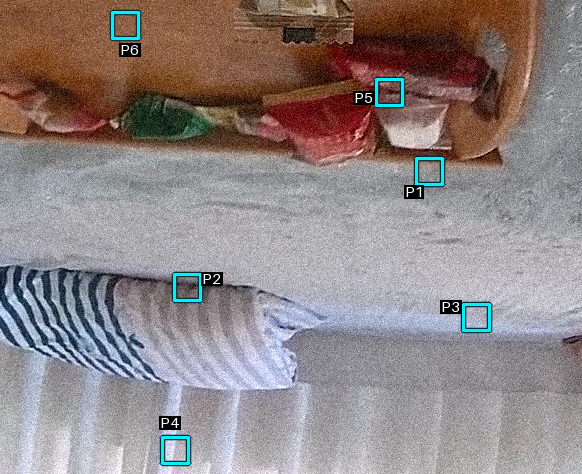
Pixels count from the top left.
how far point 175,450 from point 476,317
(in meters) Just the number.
0.9
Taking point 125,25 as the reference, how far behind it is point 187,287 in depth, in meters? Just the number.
0.9
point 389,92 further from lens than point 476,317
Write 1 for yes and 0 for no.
0
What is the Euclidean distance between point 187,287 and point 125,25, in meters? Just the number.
1.0
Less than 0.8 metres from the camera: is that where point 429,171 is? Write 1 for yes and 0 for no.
1
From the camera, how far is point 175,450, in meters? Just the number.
1.7
